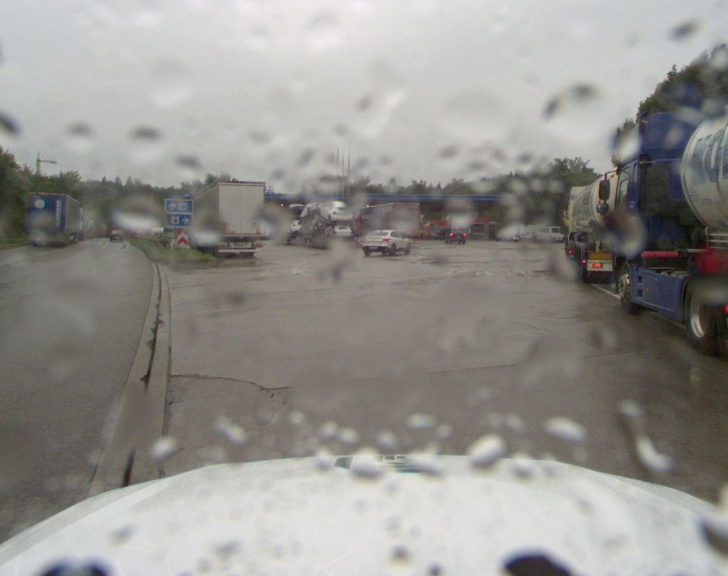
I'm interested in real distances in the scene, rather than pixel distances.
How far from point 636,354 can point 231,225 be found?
26.4m

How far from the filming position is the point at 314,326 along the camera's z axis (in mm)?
9307

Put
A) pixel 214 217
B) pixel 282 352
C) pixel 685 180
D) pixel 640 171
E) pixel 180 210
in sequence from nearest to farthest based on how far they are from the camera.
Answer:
pixel 282 352, pixel 685 180, pixel 640 171, pixel 214 217, pixel 180 210

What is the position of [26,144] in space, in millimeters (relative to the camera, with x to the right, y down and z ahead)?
(-25195, -10616, 44150)

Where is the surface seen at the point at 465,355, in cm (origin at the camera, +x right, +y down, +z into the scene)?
(120, 78, 720)

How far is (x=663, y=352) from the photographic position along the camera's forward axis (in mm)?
7448

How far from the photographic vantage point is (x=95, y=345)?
26.1ft

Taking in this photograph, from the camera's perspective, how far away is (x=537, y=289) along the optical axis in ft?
48.6

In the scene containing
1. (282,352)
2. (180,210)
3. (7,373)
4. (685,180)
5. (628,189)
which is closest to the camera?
(7,373)

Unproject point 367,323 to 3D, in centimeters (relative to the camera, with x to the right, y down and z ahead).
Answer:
(5, 53, 971)

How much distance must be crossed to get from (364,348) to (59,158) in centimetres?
4496

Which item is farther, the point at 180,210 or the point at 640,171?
the point at 180,210

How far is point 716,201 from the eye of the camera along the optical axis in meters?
7.53

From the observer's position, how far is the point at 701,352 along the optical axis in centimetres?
704

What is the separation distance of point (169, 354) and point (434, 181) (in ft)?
161

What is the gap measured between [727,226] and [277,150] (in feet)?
86.5

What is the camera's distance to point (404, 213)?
5495 centimetres

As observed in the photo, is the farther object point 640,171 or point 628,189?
point 628,189

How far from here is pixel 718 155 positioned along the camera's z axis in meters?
7.22

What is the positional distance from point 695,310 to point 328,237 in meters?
38.5

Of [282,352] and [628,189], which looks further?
[628,189]

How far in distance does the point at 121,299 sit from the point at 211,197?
61.6ft

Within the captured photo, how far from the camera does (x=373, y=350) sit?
297 inches
